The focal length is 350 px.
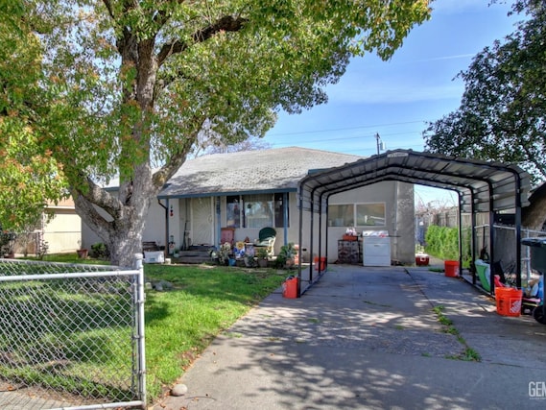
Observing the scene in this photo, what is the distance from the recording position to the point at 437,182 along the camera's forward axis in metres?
10.0

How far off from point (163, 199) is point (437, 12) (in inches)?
430

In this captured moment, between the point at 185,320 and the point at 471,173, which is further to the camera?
the point at 471,173

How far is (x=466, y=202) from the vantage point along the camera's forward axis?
10.5 meters

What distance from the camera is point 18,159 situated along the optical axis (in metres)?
4.07

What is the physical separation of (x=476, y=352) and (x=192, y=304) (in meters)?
4.20

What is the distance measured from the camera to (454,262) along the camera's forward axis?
9.96m

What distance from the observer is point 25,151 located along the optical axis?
4.10m

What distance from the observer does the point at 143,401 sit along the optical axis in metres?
2.96

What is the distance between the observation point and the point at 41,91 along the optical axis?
493 centimetres

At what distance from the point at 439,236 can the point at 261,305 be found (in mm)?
12798

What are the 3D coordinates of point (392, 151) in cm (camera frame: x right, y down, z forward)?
(235, -105, 706)

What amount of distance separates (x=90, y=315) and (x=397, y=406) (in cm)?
456

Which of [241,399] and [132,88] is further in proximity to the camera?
[132,88]

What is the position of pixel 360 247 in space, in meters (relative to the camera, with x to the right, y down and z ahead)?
(3.07, 1.49, 12.66)

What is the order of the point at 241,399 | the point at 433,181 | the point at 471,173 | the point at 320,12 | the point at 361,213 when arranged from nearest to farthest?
the point at 241,399
the point at 320,12
the point at 471,173
the point at 433,181
the point at 361,213

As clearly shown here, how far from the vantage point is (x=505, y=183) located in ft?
23.9

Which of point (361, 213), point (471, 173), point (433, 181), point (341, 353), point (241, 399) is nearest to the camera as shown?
point (241, 399)

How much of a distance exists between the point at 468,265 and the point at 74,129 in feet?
36.4

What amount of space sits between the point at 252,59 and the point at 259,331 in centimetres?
536

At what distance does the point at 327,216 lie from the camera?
12241 mm

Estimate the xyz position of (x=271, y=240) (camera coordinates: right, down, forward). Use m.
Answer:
(-0.08, 1.27, 12.64)

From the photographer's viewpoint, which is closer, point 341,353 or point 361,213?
point 341,353
